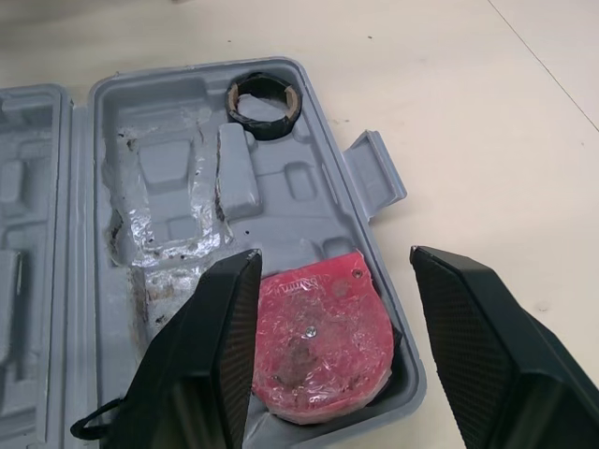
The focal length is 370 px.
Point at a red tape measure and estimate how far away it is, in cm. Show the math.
Position in the image: (318, 341)
Opposite edges: (296, 270), (338, 415)
Apparent span = sqrt((338 - 296)^2 + (415 - 270)^2) = 151 px
Actual span ≈ 5.7 cm
Depth = focal length * actual span / apparent span = 370 * 5.7 / 151 = 14.0 cm
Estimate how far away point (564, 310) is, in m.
0.18
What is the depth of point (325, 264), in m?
0.16
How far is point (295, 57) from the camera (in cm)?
25.1
